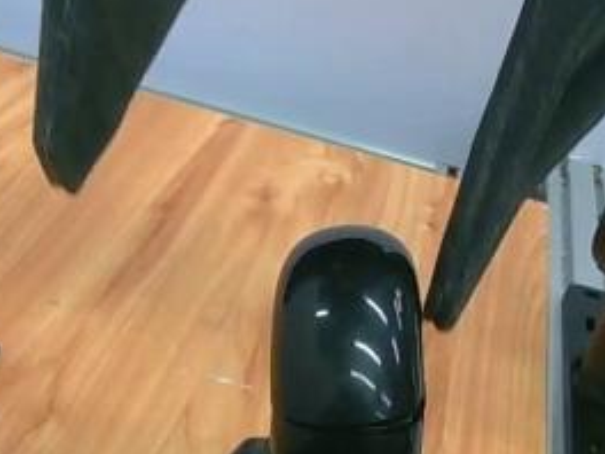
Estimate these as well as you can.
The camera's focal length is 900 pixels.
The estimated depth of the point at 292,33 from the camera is 78.3 centimeters.
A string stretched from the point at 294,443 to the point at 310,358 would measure 1.1 centimeters.
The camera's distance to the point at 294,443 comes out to 11.2 centimeters.
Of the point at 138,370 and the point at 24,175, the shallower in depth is the point at 138,370.
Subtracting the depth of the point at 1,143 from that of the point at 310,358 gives -51.6 centimeters.
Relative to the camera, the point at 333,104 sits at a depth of 80.6 centimeters.
